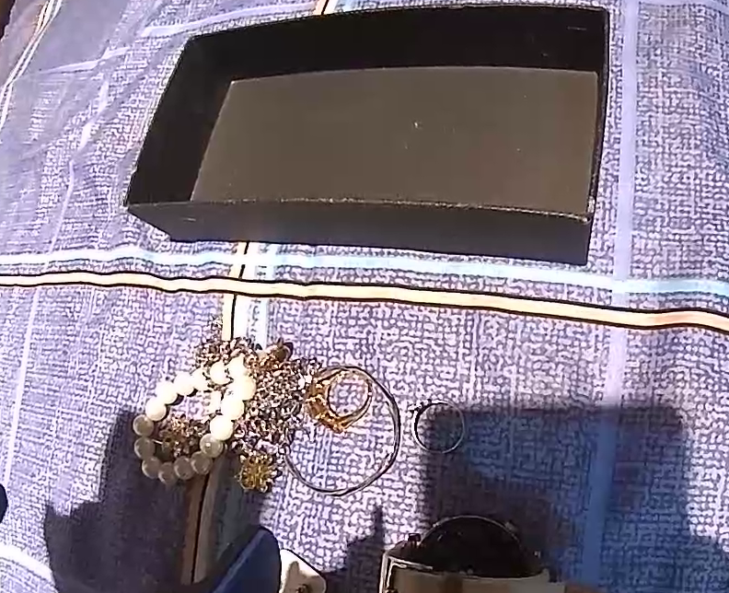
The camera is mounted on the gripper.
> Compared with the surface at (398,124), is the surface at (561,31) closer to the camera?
yes
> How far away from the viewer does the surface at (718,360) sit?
About 16.5cm from the camera.
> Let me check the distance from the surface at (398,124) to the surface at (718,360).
Around 16.3cm, point to point.
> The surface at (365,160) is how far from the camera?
That's 24.3cm.
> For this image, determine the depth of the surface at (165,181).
Roughly 25.5cm.
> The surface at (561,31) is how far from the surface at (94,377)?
Roughly 26.1cm in a straight line.
